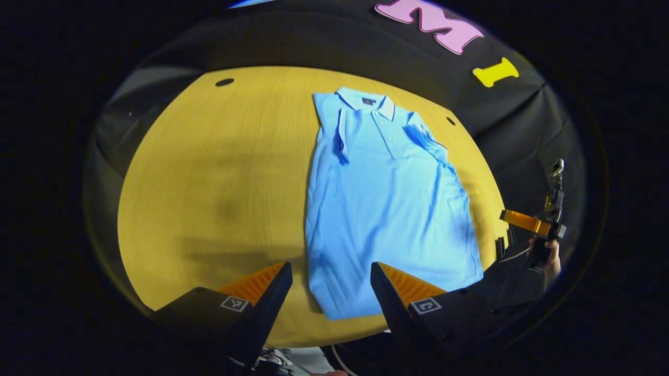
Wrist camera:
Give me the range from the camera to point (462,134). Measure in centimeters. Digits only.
53.3
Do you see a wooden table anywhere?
yes
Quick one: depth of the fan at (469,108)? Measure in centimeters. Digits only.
no fan in view
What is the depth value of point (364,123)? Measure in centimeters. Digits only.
32.6
